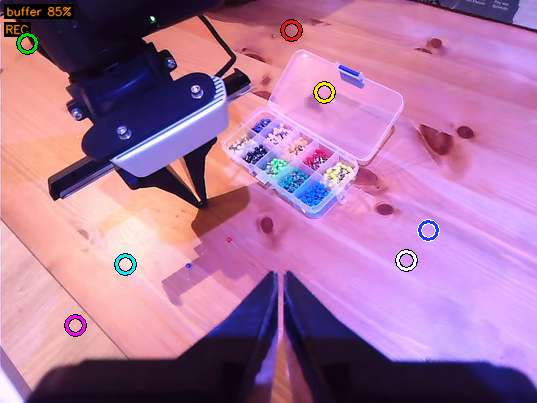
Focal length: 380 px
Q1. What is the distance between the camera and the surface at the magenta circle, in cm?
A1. around 31.8 cm

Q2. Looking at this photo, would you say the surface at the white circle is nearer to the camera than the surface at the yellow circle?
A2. yes

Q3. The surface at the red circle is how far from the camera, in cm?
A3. around 47.6 cm

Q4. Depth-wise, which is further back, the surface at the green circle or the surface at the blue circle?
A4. the surface at the green circle

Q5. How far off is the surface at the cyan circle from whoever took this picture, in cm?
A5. around 34.1 cm

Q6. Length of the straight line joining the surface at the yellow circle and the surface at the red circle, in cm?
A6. around 12.3 cm

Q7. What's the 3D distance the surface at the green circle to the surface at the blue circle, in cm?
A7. around 62.9 cm

